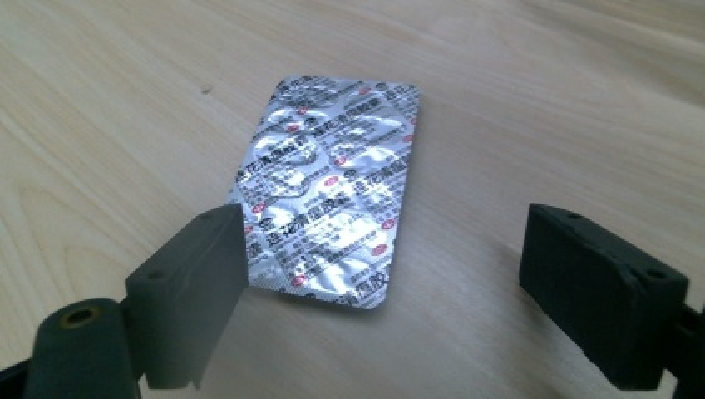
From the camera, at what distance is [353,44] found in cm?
16.6

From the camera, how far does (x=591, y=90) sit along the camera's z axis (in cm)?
13.8

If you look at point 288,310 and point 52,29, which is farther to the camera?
point 52,29

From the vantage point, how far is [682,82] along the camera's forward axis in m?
0.14

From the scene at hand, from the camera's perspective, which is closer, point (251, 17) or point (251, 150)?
point (251, 150)

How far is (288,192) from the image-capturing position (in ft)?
0.40

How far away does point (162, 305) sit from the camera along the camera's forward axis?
6.0 centimetres

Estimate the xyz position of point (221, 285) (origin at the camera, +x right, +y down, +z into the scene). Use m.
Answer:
(-0.029, 0.019, 0.079)

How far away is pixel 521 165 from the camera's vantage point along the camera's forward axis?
127 mm

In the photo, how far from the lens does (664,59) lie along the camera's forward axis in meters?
0.14

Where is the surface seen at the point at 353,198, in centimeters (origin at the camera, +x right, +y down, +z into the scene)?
(0.0, 0.0, 12.0)

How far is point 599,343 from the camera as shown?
0.219 ft

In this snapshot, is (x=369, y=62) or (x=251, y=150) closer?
(x=251, y=150)

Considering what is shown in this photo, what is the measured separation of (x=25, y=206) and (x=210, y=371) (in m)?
0.11

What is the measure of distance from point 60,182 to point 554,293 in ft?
0.59

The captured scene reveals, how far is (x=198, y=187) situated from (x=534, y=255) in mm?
117

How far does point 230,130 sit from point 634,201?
0.15m
